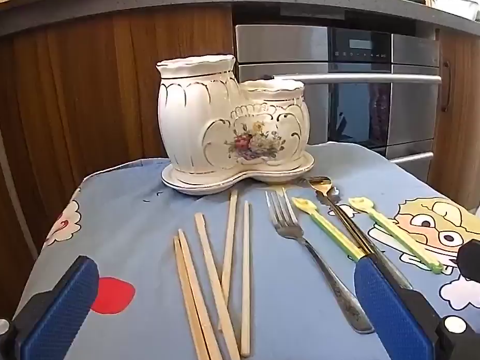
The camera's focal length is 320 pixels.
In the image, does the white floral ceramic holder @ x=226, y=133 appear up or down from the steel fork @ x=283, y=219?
up

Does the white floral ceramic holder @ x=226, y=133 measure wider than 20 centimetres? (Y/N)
N

